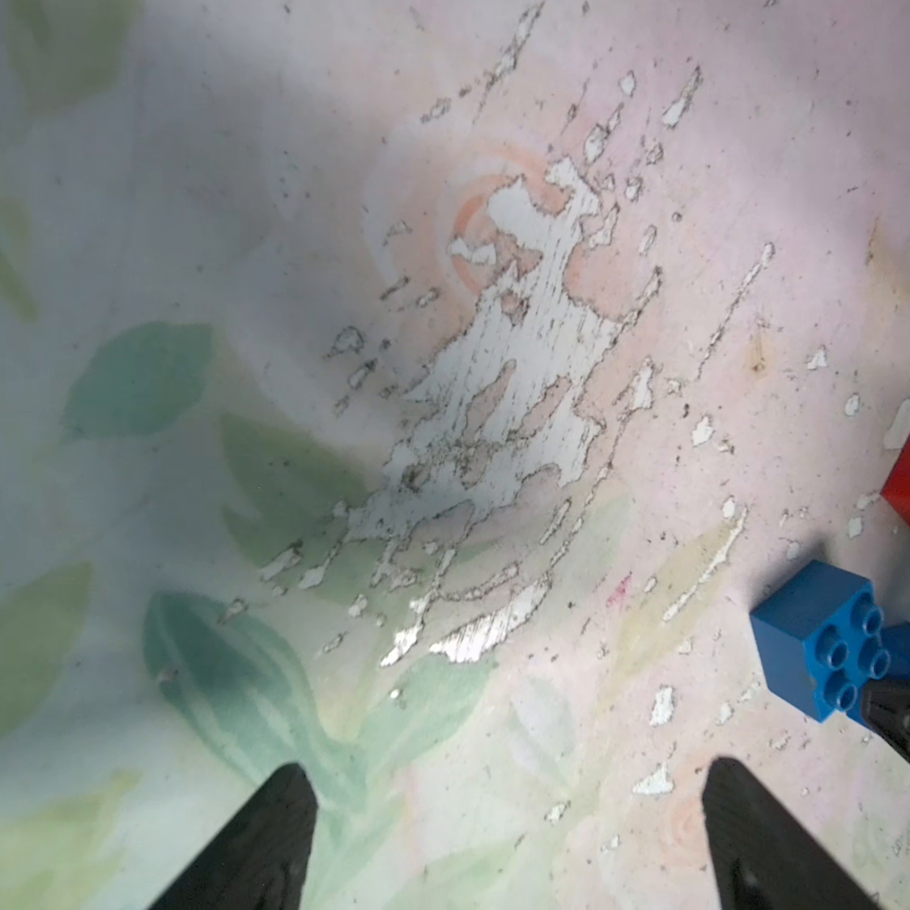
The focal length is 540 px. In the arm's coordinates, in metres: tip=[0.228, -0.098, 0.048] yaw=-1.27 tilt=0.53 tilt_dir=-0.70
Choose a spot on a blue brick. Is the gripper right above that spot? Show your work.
Blue brick: at (818, 621)
Spot straight below the gripper: (438, 661)
Offset right in the picture ~ 0.109 m
Offset up in the picture ~ -0.007 m, after correcting for the viewing angle (in raw pixels, the point is above the landing spot)
Picture right, in the arm's axes = (cos(yaw), sin(yaw)) = (cos(-1.27), sin(-1.27)) = (0.296, -0.955)
Picture up, in the arm's axes = (-sin(yaw), cos(yaw)) = (0.955, 0.296)
Move = offset right * picture right + offset up * picture up = 0.109 * (0.296, -0.955) + (-0.007) * (0.955, 0.296) = (0.026, -0.106) m
Goal = tip + move = (0.228, -0.098) + (0.026, -0.106) = (0.254, -0.204) m
Length of the move = sqrt(0.026**2 + (-0.106)**2) = 0.109 m
Lined up (within 0.02 m)? 0.109 >= 0.02, so no
